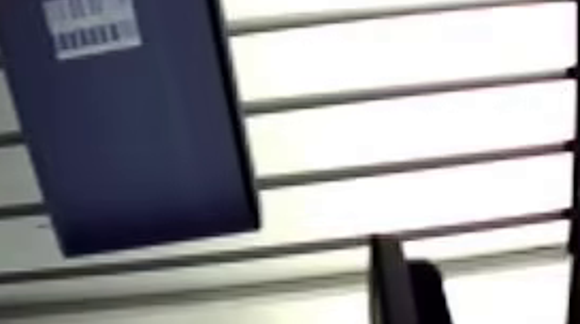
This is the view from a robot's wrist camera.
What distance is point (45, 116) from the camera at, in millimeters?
About 469 millimeters

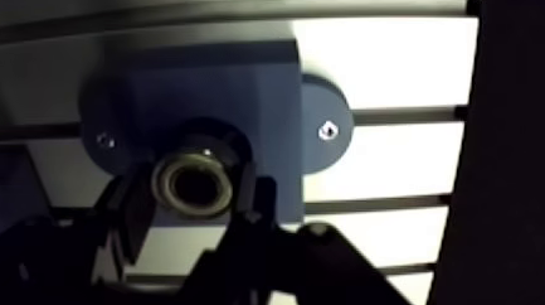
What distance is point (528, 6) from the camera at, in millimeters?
About 1119 millimeters

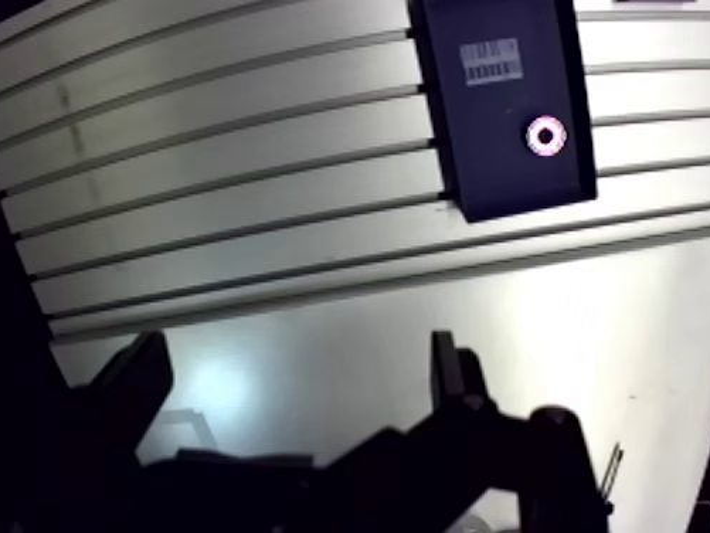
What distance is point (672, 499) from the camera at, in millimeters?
About 640 millimeters

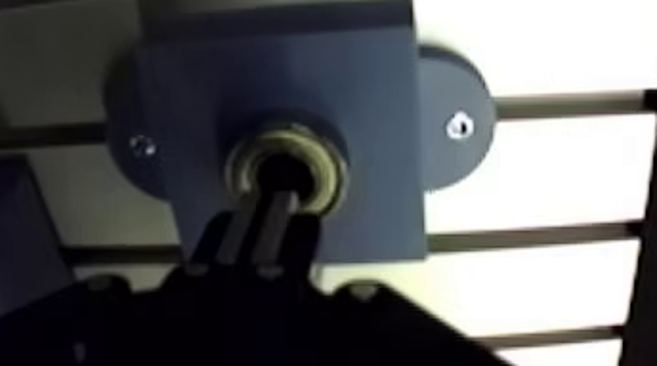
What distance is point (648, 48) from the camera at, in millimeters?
About 201 millimeters

